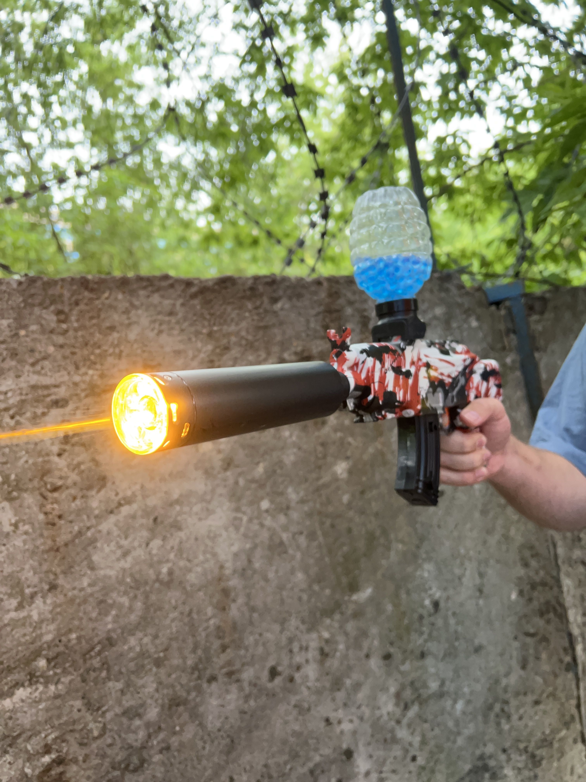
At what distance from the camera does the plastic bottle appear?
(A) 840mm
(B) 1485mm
A
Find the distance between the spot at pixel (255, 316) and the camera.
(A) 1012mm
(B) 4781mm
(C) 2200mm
A
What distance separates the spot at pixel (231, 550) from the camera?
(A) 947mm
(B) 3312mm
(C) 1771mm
A
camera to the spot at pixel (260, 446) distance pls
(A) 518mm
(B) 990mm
B
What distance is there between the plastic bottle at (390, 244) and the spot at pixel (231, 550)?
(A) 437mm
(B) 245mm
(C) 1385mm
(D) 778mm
A
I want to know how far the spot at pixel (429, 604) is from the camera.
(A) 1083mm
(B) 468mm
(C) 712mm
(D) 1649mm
A
